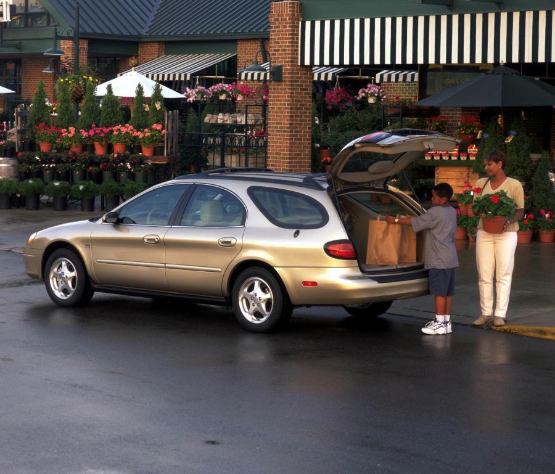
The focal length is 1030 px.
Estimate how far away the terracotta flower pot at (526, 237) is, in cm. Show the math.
Endpoints: (517, 236), (532, 236)
Real size ≈ 23.7 cm
Apparent size = 532 − 517 = 15 px
Depth = focal length × real size ÷ apparent size = 1030 × 23.7 ÷ 15 = 1627.4 cm
